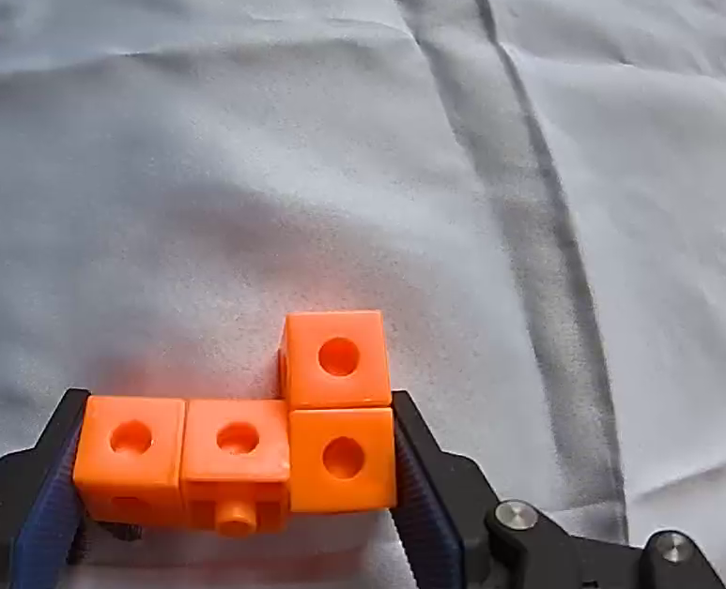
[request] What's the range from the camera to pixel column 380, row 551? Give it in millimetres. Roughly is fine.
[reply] 120mm
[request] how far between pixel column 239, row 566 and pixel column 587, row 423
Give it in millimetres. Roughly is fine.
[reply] 94mm
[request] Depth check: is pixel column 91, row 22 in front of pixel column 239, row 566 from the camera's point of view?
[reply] no
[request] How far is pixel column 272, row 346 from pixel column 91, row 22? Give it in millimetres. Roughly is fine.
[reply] 113mm
